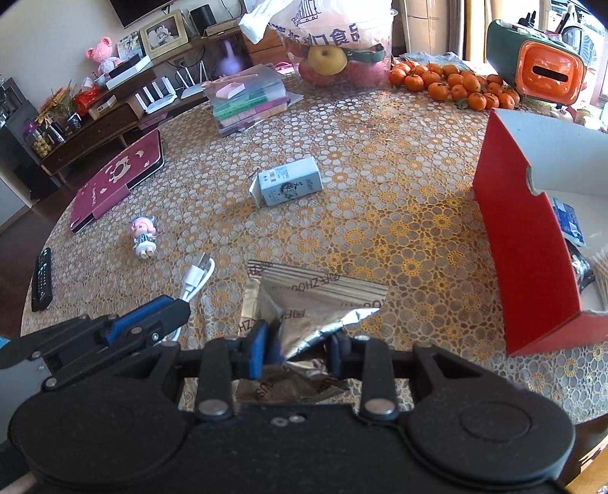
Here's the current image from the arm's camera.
What's the depth to the open red box seen at (528, 236)?
[a] 10.0 cm
[b] 16.5 cm
b
What's the range from the camera to the spot at (214, 202)?
[a] 15.6 cm
[b] 24.1 cm
[c] 37.2 cm
c
Which sits closer to the camera, the spot at (256, 357) or the crumpled silver foil pouch seen at (315, 300), in this frame?
[a] the spot at (256, 357)
[b] the crumpled silver foil pouch seen at (315, 300)
a
Find the distance between the spot at (116, 258) and the camera.
[a] 52.7 cm
[b] 26.4 cm
[c] 74.5 cm
[d] 37.3 cm
d
What's the z-distance of the spot at (115, 49) from the camera?
[a] 127.6 cm
[b] 201.7 cm
a
